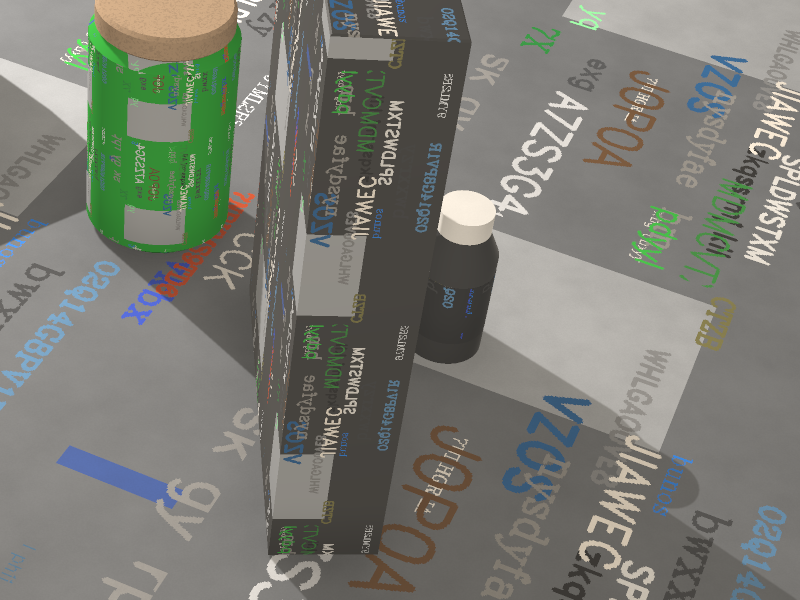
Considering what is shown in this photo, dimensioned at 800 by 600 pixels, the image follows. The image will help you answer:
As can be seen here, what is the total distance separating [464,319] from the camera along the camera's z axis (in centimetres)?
93.3

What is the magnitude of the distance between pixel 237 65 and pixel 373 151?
0.28 m

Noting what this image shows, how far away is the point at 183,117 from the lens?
36.38 inches

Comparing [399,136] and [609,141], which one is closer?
[399,136]

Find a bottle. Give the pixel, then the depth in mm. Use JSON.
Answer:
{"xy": [459, 279], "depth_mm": 912}

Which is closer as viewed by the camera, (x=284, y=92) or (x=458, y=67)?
(x=458, y=67)

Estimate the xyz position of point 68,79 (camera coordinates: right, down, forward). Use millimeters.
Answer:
(-212, -141, 1107)

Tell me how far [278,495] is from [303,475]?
0.02 metres

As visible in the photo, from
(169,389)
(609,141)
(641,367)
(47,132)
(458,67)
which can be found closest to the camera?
(458,67)

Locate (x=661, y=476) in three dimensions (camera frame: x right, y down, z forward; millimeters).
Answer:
(138, 93, 910)

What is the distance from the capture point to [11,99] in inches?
42.65

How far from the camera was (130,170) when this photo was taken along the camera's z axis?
947 millimetres

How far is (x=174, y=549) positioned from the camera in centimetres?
83.1

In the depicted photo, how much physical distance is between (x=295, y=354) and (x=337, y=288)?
4.1cm

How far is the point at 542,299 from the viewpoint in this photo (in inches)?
39.55

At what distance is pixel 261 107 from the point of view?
1111mm

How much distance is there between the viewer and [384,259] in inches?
28.21

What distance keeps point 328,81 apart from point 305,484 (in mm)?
227
